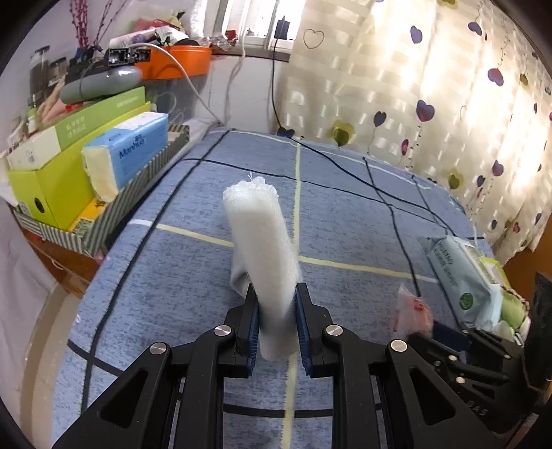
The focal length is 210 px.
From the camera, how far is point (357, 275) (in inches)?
8.69

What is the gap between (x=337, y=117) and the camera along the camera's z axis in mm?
439

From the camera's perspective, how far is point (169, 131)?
14.53 inches

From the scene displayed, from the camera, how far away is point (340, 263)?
22.8 cm

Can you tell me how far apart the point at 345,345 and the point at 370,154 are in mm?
542

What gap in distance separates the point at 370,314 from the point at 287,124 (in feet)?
1.501

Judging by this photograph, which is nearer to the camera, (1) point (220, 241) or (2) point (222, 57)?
(1) point (220, 241)

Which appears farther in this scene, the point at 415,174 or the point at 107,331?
the point at 415,174

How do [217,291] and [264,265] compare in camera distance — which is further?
[217,291]

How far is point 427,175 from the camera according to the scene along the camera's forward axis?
19.95 inches

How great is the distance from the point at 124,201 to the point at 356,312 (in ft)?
0.958

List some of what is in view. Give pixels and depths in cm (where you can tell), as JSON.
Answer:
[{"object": "grey sock", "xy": [238, 279]}, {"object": "small plastic packet", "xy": [412, 311], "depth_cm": 15.1}, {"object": "white rolled cloth", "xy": [263, 249], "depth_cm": 10.6}]

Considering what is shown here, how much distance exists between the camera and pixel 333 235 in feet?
0.846

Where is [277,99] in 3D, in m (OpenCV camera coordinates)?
(0.006, -0.342, 0.467)

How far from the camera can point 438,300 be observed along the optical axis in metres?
0.215

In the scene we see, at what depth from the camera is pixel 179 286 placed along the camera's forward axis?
16.9 cm

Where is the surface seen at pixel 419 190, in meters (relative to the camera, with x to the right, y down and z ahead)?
(0.365, -0.109, 0.441)

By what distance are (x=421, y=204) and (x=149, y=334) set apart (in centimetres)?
52.5
